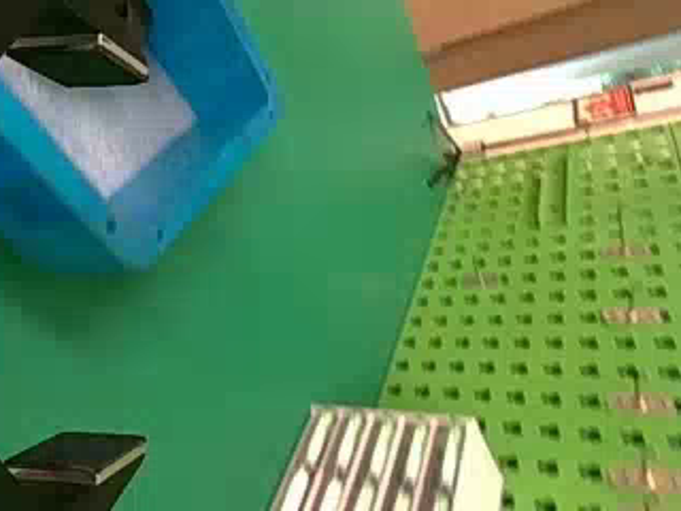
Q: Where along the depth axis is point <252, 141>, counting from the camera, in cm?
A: I'd say 41.0 cm.
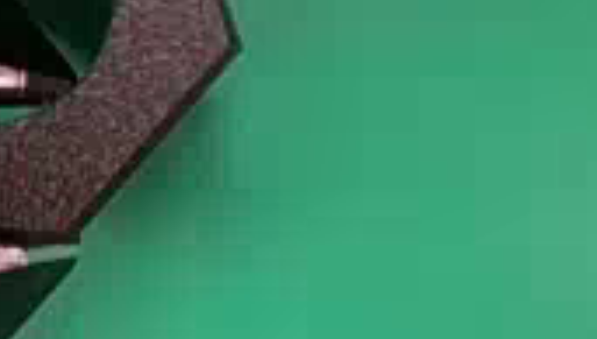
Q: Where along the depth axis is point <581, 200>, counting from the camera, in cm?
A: I'd say 26.5 cm.
